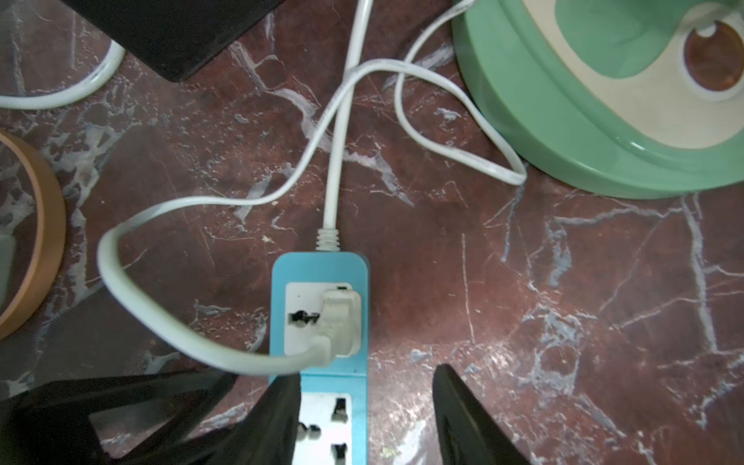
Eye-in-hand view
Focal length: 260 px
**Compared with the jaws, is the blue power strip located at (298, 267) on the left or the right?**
left

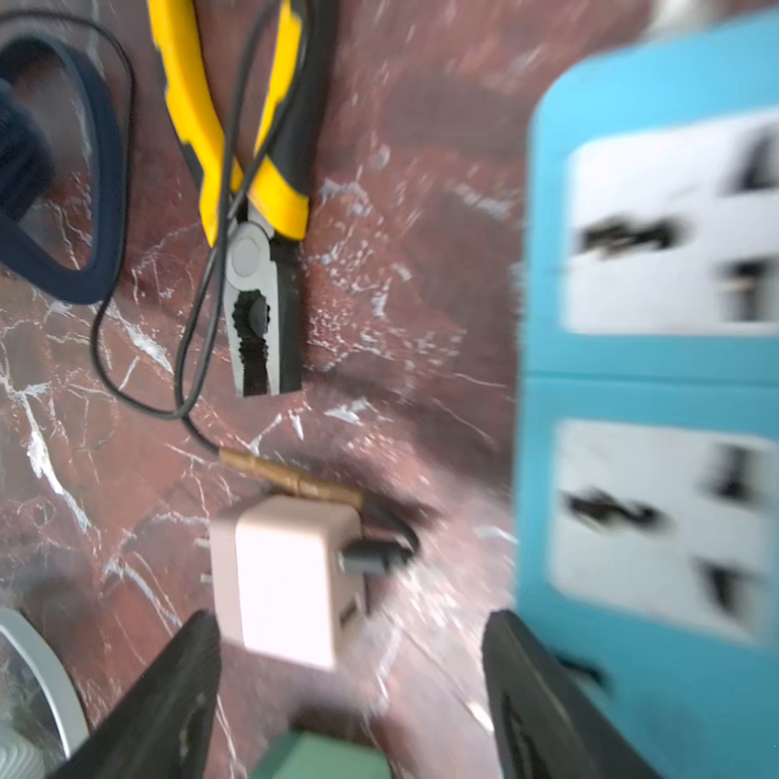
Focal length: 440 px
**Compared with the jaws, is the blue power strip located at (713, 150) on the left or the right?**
right

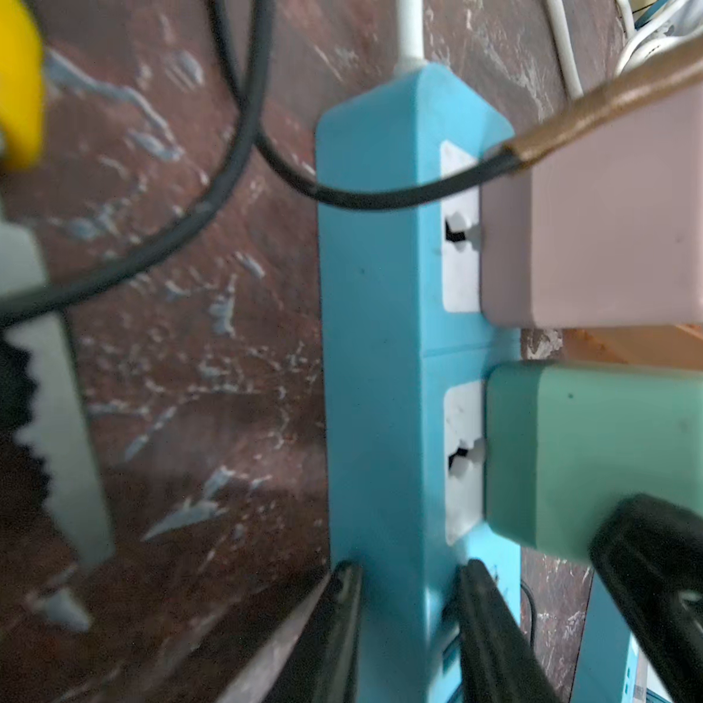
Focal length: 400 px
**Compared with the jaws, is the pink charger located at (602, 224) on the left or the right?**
right

